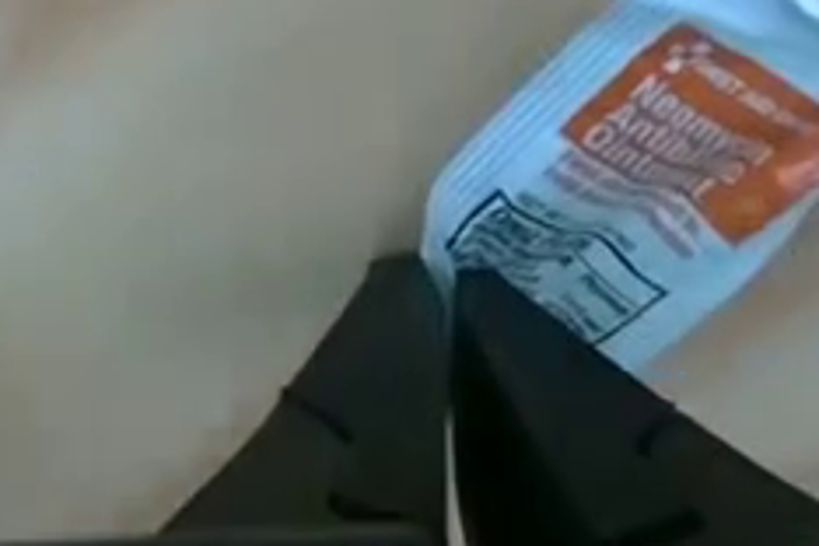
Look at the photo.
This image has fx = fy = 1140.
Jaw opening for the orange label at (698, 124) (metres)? 0.014 metres.
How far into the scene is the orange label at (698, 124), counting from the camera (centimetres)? 10.4 centimetres.
